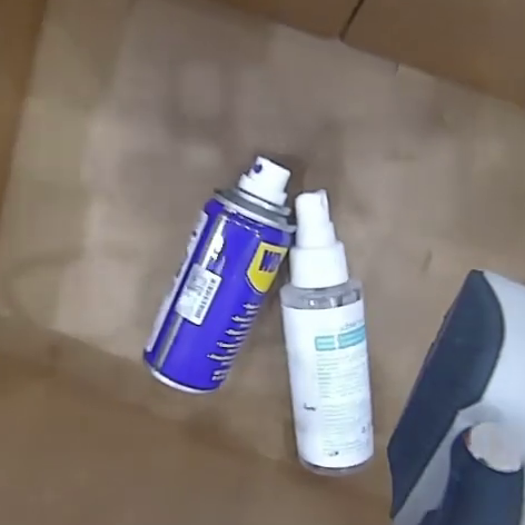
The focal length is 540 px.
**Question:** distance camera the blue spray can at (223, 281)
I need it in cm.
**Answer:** 24.9 centimeters

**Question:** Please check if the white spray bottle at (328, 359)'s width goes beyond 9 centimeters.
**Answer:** no

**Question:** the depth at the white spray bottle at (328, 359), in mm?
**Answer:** 254 millimeters

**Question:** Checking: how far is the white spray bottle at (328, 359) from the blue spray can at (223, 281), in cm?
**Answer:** 6.2 centimeters

